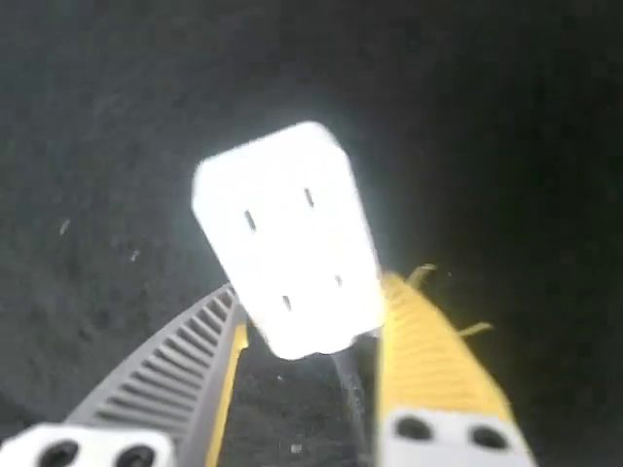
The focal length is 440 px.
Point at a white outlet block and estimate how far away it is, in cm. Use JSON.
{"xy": [277, 209], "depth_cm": 9.8}
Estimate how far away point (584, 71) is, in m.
0.10
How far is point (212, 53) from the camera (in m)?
0.09
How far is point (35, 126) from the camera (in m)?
0.10
